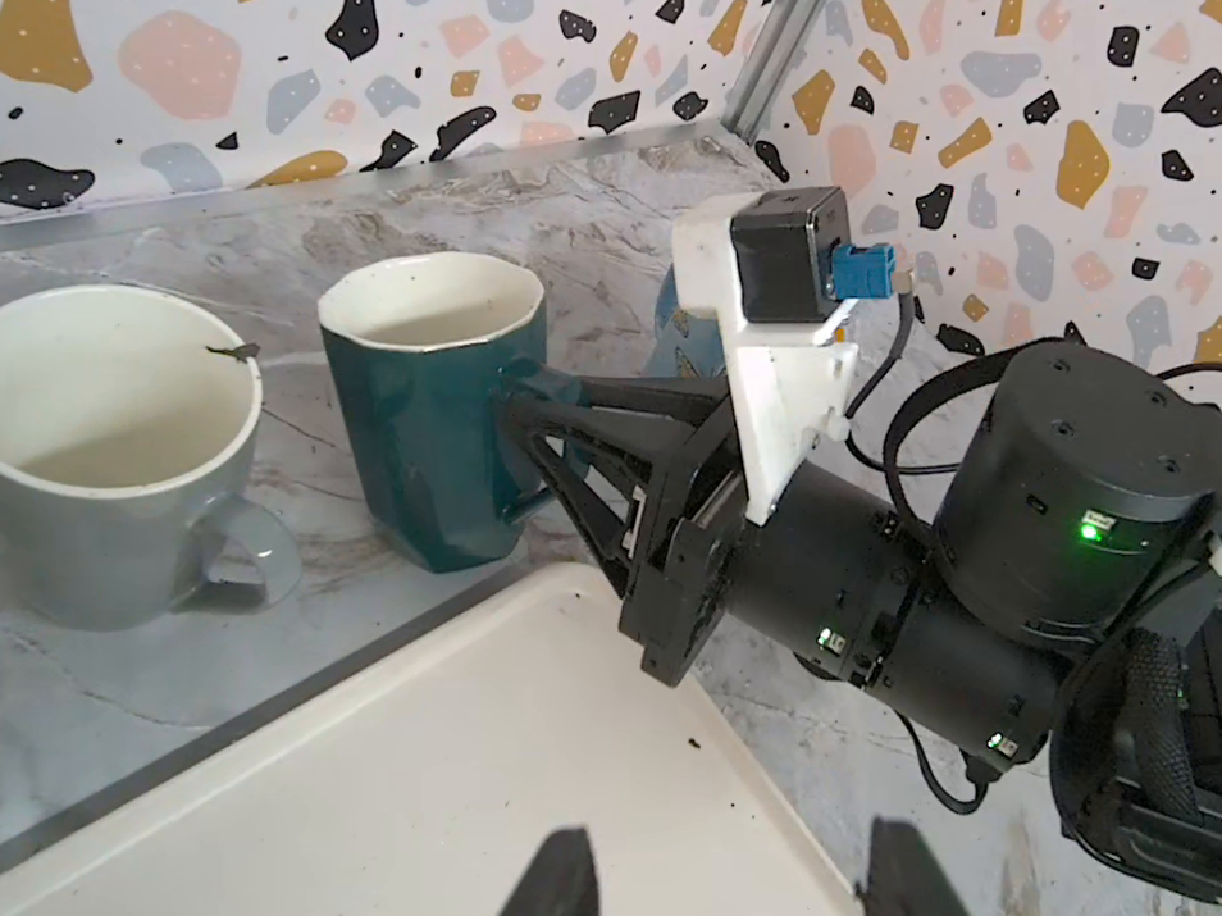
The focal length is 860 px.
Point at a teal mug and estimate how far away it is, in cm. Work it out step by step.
Position in the image: (433, 437)
Opposite edges: (423, 255), (475, 566)
Size in the image = √((475 - 423)² + (566 - 255)²) = 315 px
True size ≈ 12.5 cm
Distance from the camera = focal length × true size / size in the image = 860 × 12.5 / 315 = 34.1 cm
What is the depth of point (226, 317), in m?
0.425
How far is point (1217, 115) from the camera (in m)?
0.640
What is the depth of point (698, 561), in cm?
26.1
